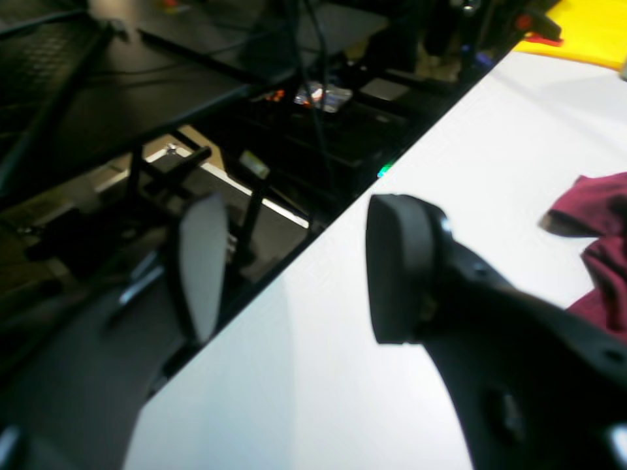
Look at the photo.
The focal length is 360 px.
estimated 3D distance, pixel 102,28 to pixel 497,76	614mm
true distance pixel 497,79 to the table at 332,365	535mm
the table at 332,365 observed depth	271mm
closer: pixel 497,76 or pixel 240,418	Pixel 240,418
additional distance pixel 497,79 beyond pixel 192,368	299mm
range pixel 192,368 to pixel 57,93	352mm
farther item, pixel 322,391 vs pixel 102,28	Pixel 102,28
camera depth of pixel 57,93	392mm
